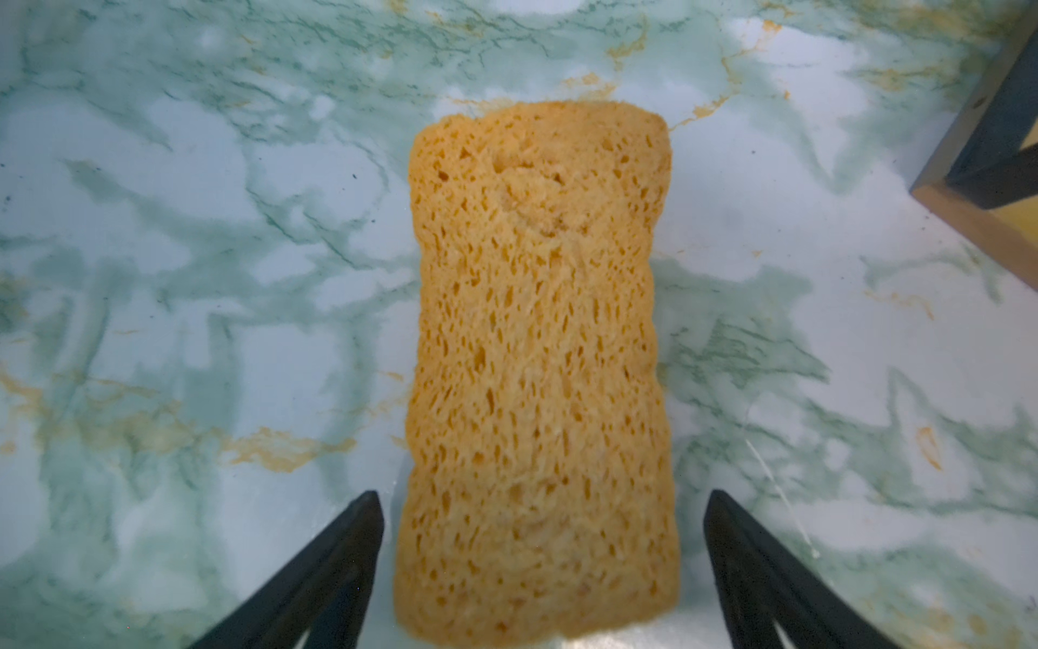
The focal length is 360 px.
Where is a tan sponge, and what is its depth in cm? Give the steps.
Location: (539, 360)
Edges: (415, 376), (655, 371)
Span in pixels = sqrt((655 - 415)**2 + (376 - 371)**2) = 240 px
Actual span ~ 5.2 cm
Depth = focal length * actual span / span in pixels = 360 * 5.2 / 240 = 7.8 cm
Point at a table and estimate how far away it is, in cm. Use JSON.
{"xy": [168, 225], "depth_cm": 11.3}
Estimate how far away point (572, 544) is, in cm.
7.4
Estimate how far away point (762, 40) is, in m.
0.126
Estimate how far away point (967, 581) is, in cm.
10.4
